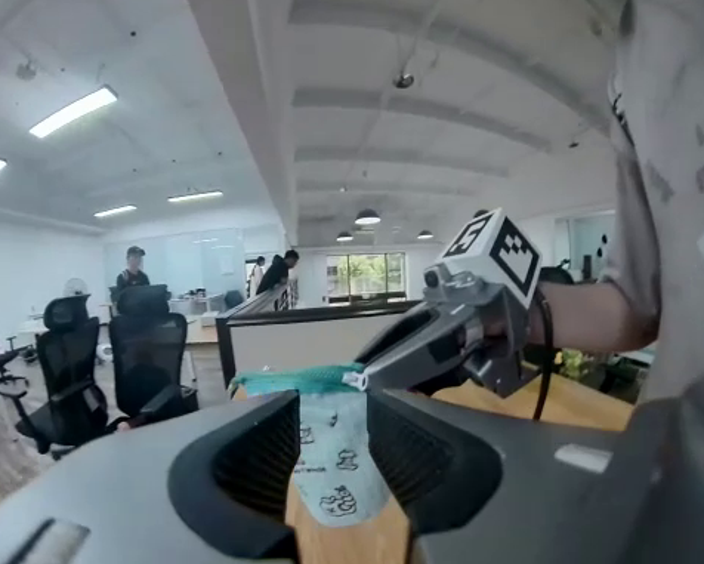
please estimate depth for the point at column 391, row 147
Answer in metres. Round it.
4.4m
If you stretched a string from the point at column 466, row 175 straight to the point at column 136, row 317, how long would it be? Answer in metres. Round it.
7.0m
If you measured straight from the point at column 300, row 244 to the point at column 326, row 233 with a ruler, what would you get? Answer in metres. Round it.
0.8m
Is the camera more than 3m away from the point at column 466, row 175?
yes
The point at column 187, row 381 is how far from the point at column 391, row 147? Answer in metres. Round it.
5.5m
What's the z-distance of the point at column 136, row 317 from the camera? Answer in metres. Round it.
0.9m
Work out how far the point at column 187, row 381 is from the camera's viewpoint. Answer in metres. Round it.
2.2m
